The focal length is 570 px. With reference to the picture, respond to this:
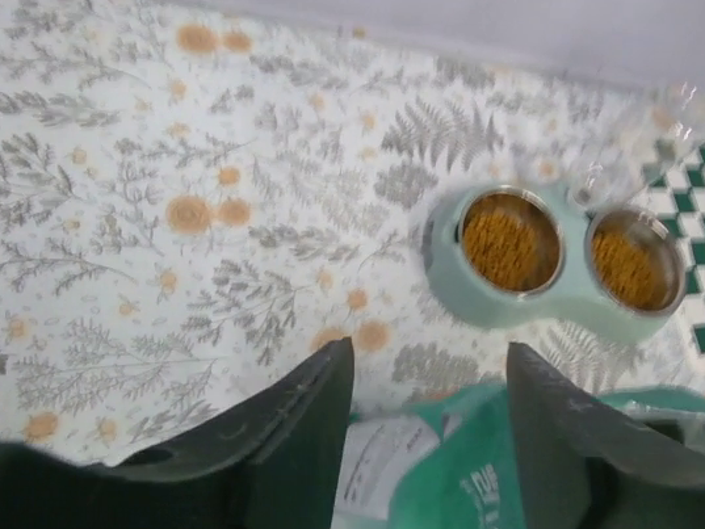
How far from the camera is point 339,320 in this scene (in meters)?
0.546

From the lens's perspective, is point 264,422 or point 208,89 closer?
point 264,422

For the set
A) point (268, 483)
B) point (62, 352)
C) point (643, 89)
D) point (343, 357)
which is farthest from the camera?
point (643, 89)

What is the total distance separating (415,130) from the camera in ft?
2.115

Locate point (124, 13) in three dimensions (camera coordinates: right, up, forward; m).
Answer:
(-0.229, 0.255, 0.619)

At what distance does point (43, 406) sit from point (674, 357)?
628 mm

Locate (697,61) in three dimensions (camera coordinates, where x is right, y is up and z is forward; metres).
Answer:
(0.477, 0.284, 0.726)

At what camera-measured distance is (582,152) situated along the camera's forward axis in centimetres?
68.9

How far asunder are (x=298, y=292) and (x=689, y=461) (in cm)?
49.0

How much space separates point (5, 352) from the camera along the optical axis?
19.00 inches

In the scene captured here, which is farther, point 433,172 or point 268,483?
point 433,172

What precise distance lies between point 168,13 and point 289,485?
2.113 ft

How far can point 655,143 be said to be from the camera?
18.56 inches

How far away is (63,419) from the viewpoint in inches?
18.60

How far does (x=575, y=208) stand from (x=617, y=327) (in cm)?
13.8

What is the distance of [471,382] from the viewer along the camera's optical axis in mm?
550

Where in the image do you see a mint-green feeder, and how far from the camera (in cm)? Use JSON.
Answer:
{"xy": [474, 296], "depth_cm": 54.2}

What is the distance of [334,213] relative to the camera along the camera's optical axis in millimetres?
586

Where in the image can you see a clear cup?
[664,112]

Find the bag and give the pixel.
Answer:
[468, 486]
